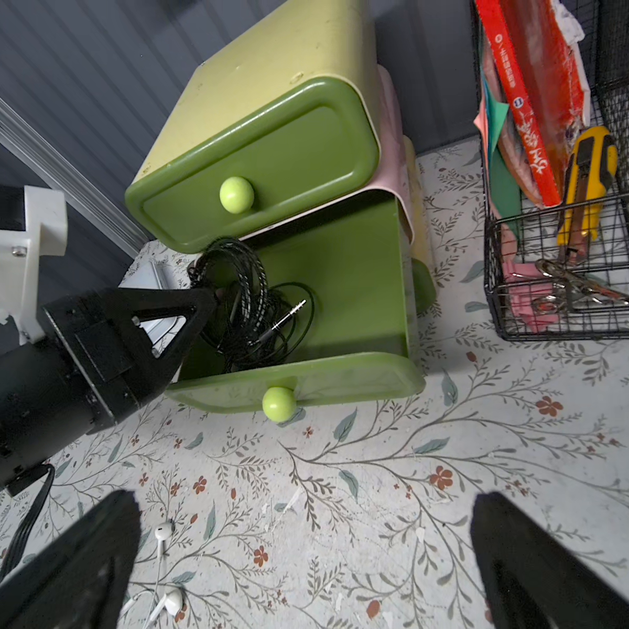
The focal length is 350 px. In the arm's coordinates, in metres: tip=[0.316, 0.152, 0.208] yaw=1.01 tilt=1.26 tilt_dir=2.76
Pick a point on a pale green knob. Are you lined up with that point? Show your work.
Pale green knob: at (235, 191)
Where the gripper would land if it went straight down: (462, 597)
Error right in the picture: about -0.058 m
Error up in the picture: about 0.194 m
Picture right, in the arm's axes = (cos(yaw), sin(yaw)) = (cos(1.01), sin(1.01)) = (0.532, 0.847)
Picture up, in the arm's axes = (-sin(yaw), cos(yaw)) = (-0.847, 0.532)
Move = error right * picture right + error up * picture up = -0.058 * (0.532, 0.847) + 0.194 * (-0.847, 0.532) = (-0.195, 0.054) m
New position = tip + move = (0.316, 0.152) + (-0.195, 0.054) = (0.121, 0.206) m
Length of the move = sqrt((-0.195)^2 + 0.054^2) = 0.202 m
Lined up (within 0.02 m)? 0.202 >= 0.02, so no
